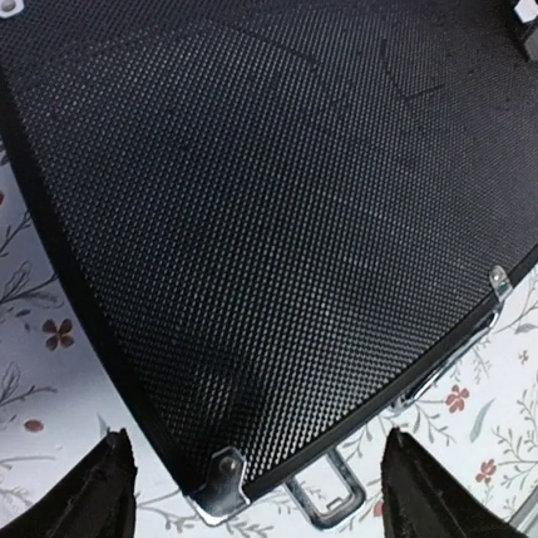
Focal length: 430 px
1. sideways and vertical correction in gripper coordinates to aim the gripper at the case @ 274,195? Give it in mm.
Right 5 millimeters, then up 40 millimeters
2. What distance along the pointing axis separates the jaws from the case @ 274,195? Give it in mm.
Approximately 69 millimeters
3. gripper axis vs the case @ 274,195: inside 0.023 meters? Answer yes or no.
No
